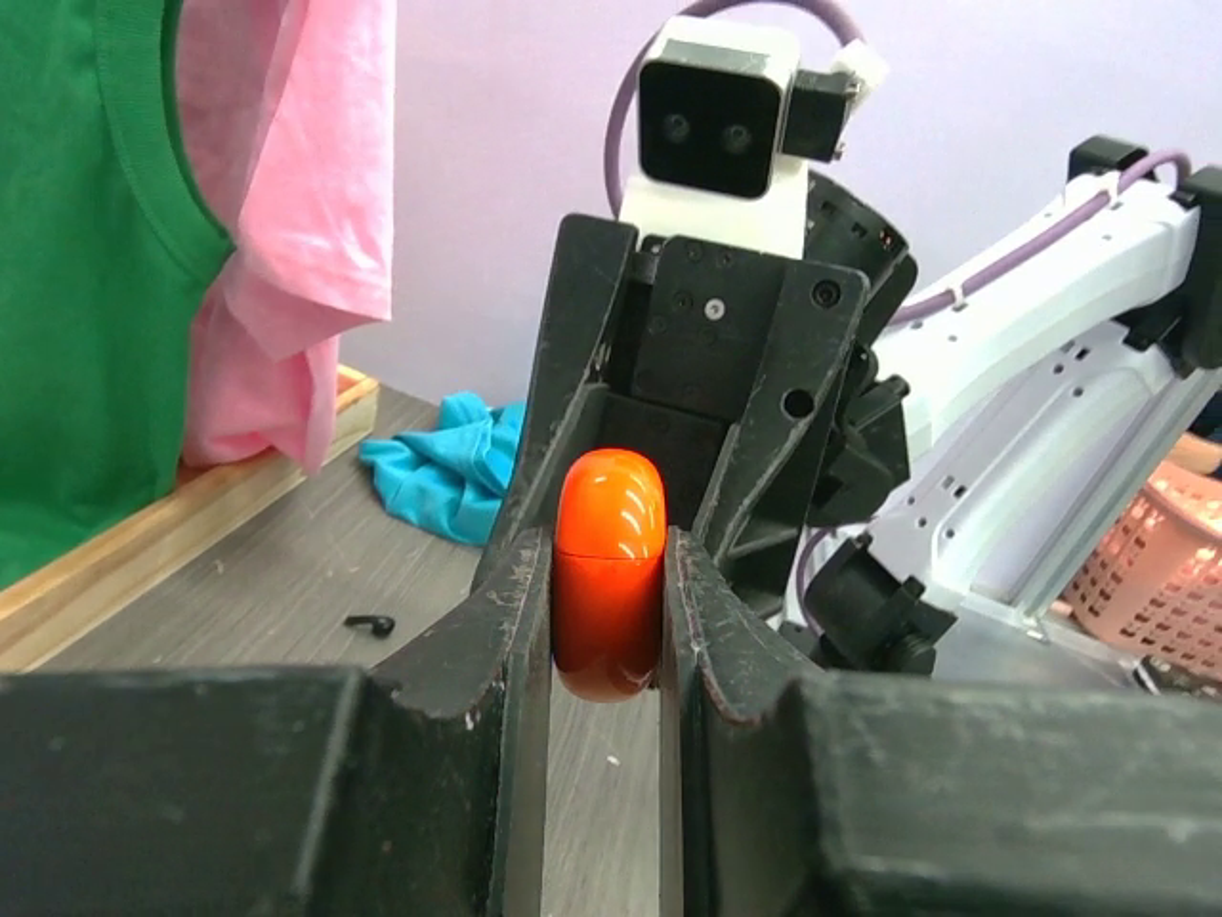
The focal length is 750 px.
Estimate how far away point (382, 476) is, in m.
0.629
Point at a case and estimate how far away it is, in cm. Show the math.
Location: (608, 575)
Endpoints: (600, 700), (616, 448)
Apparent span = sqrt((616 - 600)^2 + (700 - 448)^2) = 253 px
True span ≈ 4.6 cm
Distance = focal length * true span / apparent span = 750 * 4.6 / 253 = 13.6 cm
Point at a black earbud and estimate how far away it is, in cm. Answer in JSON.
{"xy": [377, 625], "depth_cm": 50.2}
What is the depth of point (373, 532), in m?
0.593
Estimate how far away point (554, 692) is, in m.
0.509
